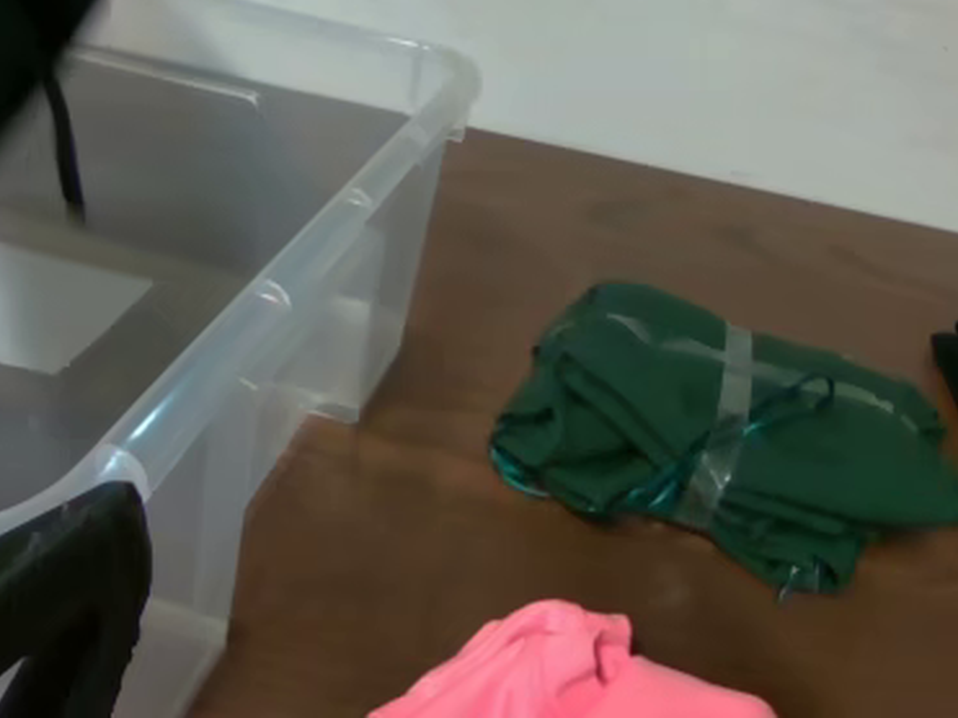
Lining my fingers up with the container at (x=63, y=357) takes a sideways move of twenty centimetres left.
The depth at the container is thirty-three centimetres.
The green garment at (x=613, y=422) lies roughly twenty-two centimetres from the fingertips.
